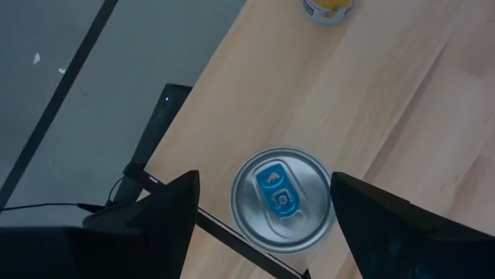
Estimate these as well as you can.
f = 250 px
(1) When painting this scene from back to front, would the blue-topped can near (281, 201) be painted after the white can near (327, 12)?
Solution: yes
(2) If a plan requires the white can near (327, 12) to be left of the gripper in the camera view, is that requirement met?
Solution: no
